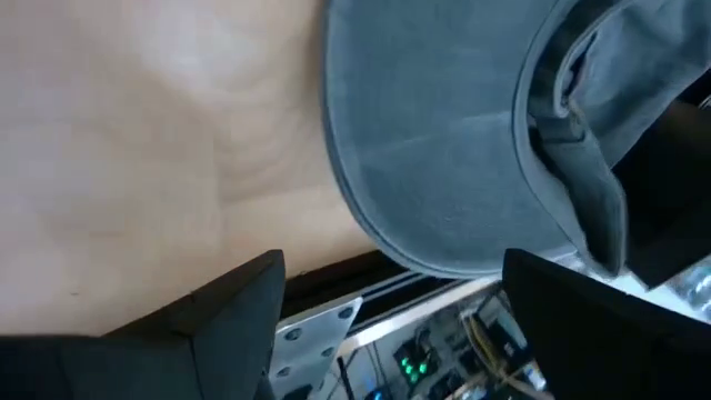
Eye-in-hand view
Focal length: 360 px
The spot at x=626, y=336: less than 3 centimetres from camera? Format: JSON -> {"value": false}
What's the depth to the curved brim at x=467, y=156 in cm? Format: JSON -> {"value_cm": 14.3}
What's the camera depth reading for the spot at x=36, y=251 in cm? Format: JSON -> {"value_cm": 10.6}
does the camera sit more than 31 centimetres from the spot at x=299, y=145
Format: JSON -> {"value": false}
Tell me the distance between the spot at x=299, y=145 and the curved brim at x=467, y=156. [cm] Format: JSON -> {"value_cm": 6.6}
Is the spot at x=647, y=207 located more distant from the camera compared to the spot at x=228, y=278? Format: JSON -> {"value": true}
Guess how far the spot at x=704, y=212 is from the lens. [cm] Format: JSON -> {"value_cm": 19.9}
